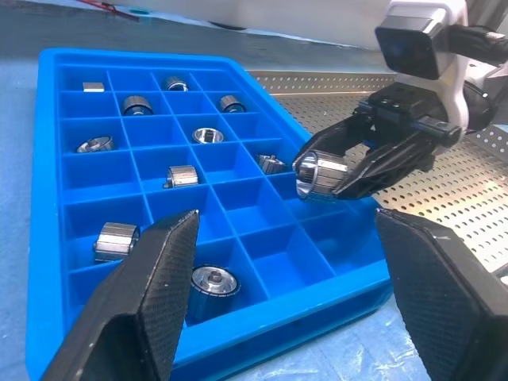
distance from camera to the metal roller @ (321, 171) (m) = 0.199
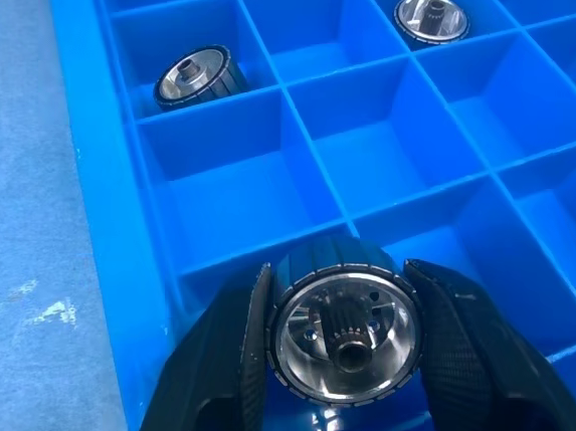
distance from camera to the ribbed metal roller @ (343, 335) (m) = 0.078
